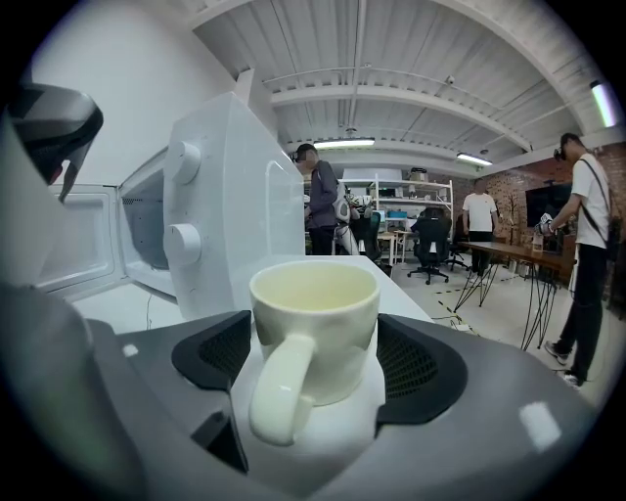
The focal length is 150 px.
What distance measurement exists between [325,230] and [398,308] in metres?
1.08

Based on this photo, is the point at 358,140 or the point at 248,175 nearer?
the point at 248,175

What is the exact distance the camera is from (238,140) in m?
0.11

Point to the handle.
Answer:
[279,392]

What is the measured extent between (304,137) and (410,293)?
3.60 meters

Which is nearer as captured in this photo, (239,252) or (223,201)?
(223,201)

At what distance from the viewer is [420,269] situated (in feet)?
7.52

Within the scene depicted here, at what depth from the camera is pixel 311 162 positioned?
3.968ft

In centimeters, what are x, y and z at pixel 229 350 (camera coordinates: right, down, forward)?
(-4.4, 5.5, 6.1)

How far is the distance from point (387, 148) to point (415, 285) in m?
3.01

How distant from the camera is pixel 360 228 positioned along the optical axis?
177.6 centimetres

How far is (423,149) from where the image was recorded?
2662 millimetres

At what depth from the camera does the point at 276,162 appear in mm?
192

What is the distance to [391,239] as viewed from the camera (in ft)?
6.81

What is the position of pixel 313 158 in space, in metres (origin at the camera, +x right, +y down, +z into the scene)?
(0.005, -0.779, 1.201)

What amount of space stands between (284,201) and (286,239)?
0.06m

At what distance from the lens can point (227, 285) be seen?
0.11 m

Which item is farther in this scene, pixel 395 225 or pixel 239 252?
pixel 395 225
